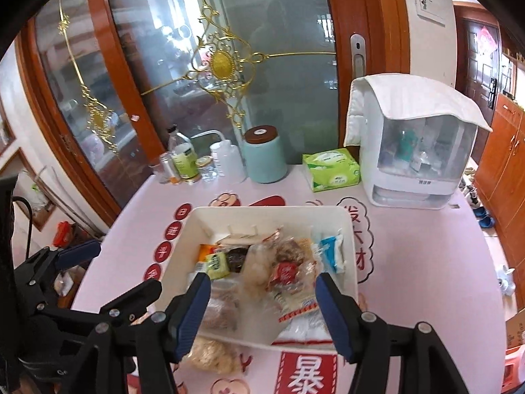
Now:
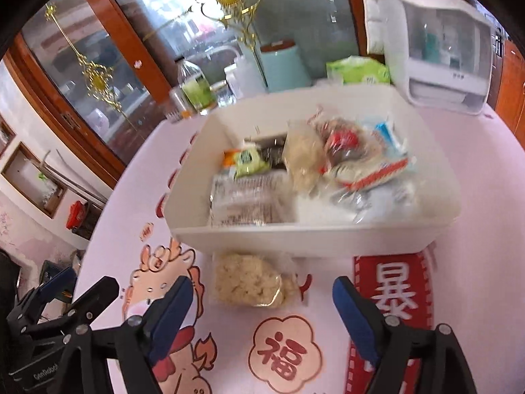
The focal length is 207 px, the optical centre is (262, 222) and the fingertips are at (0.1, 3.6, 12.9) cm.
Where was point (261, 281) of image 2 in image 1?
[218, 358]
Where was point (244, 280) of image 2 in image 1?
[207, 356]
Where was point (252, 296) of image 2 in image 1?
[211, 366]
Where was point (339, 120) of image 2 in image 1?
[291, 244]
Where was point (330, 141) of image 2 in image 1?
[273, 275]
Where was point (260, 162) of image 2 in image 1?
[225, 270]
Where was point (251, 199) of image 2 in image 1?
[214, 305]
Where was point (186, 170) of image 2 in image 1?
[169, 266]
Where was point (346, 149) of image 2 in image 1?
[283, 284]
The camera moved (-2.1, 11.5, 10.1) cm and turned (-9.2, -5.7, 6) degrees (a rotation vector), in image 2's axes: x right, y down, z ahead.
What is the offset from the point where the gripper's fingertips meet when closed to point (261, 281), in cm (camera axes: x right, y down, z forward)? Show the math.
Same point in image 1: (218, 358)
Lens distortion: too large to triangulate
Estimated depth ≈ 20.7 cm
Right of the camera ≈ -0.1 cm
Down from the camera ≈ 6.2 cm
From the fingertips = (right, down, depth) − fingertips = (-0.1, 6.2, 20.7) − (0.1, 3.6, 12.9) = (-0.2, 2.6, 7.8) cm
Between the fingers? no
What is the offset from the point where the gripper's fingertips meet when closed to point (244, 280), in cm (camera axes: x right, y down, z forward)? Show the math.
Same point in image 1: (207, 356)
Lens distortion: too large to triangulate
Estimated depth ≈ 21.2 cm
Right of the camera ≈ -1.9 cm
Down from the camera ≈ 6.2 cm
From the fingertips = (right, down, depth) − fingertips = (-1.9, 6.2, 21.2) − (0.1, 3.6, 12.9) = (-2.0, 2.6, 8.3) cm
Between the fingers? no
